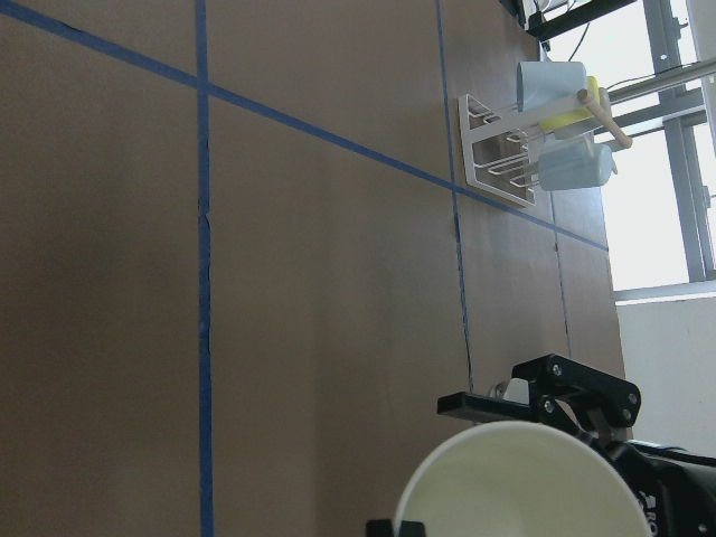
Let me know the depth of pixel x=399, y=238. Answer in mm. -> 584 mm
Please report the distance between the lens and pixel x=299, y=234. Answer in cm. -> 45.9 cm
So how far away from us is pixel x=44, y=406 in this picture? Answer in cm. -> 28.5 cm
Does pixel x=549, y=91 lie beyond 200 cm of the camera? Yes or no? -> no
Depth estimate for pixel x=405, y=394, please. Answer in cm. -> 55.0 cm
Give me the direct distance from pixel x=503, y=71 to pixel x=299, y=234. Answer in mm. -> 639 mm
